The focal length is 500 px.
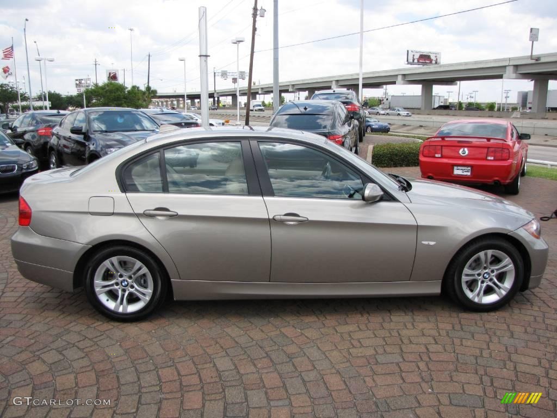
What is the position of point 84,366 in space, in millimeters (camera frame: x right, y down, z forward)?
(-1347, 1091, 3469)

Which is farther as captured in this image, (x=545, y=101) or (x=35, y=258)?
(x=545, y=101)

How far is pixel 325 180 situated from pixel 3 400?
2.75 metres

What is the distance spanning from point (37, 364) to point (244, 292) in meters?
1.59

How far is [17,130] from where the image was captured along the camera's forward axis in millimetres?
15305

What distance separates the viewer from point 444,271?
424 centimetres

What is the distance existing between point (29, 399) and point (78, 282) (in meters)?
1.22

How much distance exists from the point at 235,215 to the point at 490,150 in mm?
6579

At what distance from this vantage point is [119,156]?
4227 millimetres

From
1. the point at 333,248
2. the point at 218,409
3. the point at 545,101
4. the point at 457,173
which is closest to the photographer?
the point at 218,409

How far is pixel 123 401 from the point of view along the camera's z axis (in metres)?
3.07

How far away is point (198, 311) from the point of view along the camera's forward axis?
4.41 meters

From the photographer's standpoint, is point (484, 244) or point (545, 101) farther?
point (545, 101)

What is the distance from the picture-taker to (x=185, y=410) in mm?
2996

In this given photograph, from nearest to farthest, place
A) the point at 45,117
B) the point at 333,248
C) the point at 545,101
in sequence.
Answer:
the point at 333,248 < the point at 45,117 < the point at 545,101

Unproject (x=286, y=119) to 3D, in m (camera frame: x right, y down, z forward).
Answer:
(0.18, -2.01, 11.26)

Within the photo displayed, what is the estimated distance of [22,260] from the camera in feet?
13.8

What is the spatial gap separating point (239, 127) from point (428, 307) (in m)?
2.37

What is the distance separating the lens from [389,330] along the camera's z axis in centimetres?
403

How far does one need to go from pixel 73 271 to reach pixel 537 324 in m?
3.83

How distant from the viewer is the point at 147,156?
419cm

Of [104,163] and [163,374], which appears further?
[104,163]

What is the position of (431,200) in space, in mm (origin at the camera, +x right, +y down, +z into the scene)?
(1313, -72, 4293)
